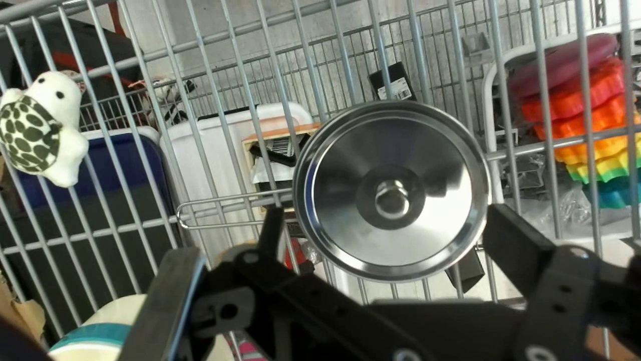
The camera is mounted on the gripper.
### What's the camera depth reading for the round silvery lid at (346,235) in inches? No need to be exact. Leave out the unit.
9

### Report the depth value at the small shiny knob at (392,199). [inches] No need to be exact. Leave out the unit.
8

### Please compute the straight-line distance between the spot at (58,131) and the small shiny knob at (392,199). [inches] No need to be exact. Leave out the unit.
8

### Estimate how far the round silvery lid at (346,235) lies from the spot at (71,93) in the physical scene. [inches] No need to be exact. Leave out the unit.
7

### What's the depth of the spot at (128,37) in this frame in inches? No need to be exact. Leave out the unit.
39

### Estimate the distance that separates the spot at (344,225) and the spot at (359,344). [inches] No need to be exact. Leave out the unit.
6

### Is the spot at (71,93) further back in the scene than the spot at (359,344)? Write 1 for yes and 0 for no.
1

